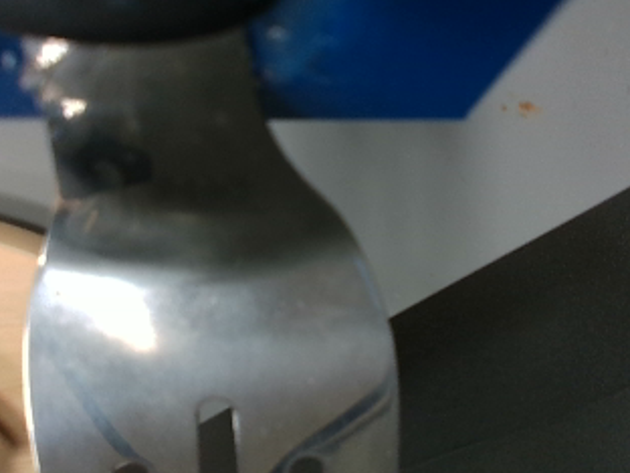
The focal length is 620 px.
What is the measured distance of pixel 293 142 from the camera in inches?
6.21

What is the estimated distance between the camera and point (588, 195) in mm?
175

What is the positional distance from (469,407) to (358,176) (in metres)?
0.21

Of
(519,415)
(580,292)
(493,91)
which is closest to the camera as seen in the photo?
(493,91)

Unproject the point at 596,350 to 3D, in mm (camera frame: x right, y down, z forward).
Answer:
(146, 59, 321)

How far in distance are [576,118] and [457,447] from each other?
0.703 ft

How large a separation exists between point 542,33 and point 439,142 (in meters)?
0.04

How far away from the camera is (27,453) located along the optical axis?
0.625 ft

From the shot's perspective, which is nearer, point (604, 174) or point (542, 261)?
point (604, 174)

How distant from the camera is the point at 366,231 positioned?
6.94 inches

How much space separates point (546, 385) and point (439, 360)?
0.07 metres

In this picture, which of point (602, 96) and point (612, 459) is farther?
point (612, 459)

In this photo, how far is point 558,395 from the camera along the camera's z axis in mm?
315

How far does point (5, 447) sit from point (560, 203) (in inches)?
6.81

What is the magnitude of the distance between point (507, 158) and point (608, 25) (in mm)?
40

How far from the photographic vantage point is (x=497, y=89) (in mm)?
155

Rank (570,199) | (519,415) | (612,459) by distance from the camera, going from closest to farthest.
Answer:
(570,199) < (612,459) < (519,415)

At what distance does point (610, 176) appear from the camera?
0.566ft

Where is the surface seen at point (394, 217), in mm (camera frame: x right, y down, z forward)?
(23, -5, 174)

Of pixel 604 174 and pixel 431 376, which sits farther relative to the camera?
pixel 431 376

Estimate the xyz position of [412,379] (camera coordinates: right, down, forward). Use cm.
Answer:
(5.9, 8.5, 37.2)

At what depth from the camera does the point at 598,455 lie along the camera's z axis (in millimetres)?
283

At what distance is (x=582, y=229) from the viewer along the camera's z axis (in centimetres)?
38.6
